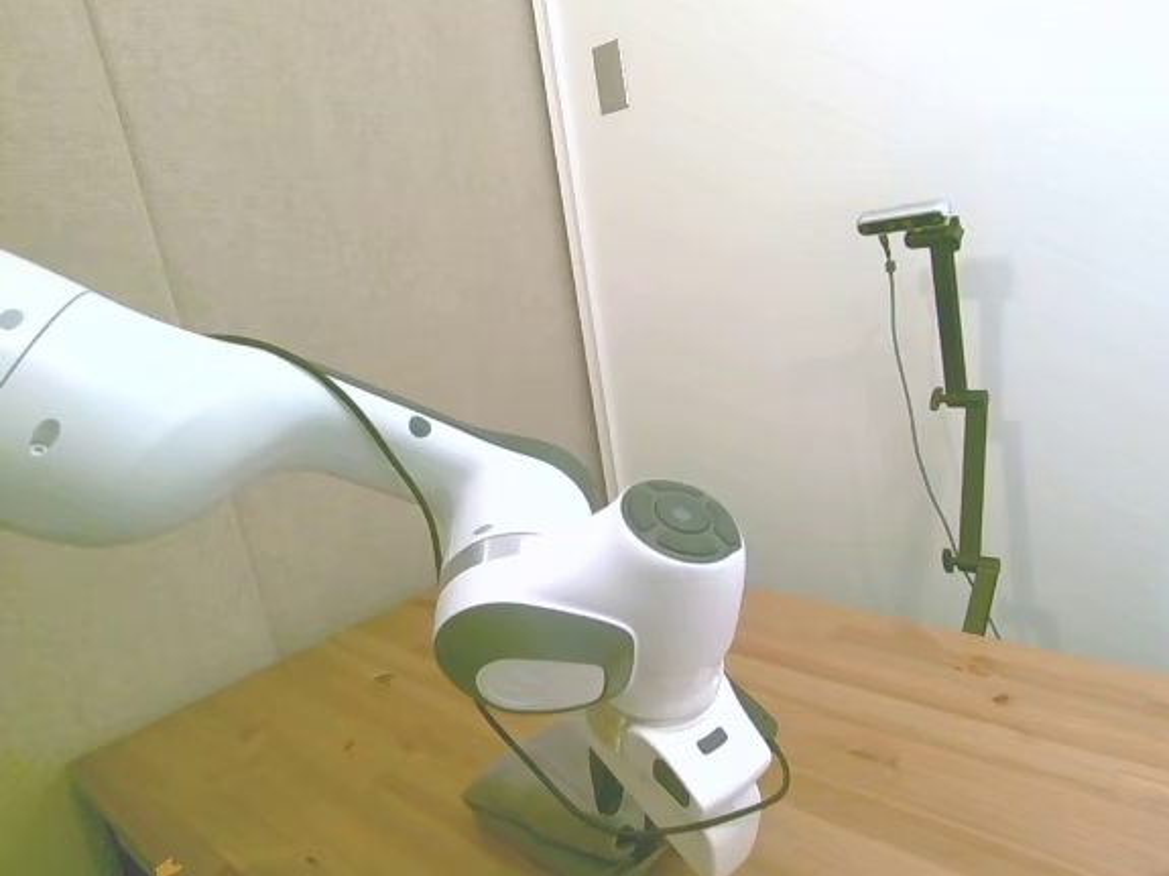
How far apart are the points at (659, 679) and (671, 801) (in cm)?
11.7
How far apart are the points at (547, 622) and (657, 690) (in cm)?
9.4
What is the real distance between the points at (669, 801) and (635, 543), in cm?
21.6
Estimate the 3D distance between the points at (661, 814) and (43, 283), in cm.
46.1
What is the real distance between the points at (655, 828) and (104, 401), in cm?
44.6
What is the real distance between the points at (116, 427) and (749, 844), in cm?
43.0
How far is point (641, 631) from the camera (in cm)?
43.6
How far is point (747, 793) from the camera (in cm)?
50.2
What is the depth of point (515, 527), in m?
0.457
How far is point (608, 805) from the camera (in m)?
0.646
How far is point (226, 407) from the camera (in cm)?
36.6
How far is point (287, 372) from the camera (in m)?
0.420
